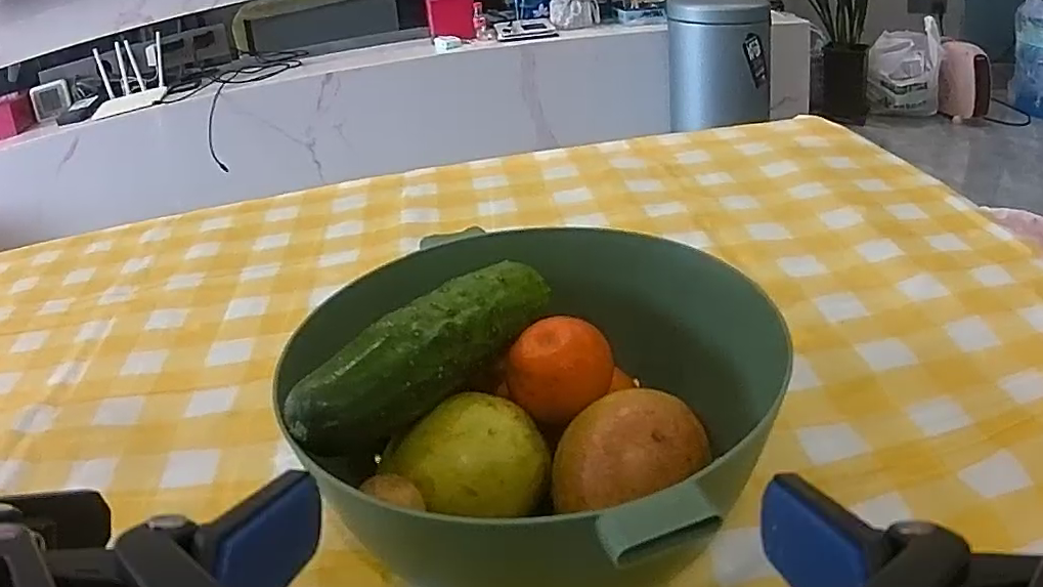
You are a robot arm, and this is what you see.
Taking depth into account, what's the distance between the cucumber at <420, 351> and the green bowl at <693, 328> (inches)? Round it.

5

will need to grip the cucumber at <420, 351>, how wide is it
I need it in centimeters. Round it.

4

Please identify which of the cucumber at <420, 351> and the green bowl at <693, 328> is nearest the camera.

cucumber

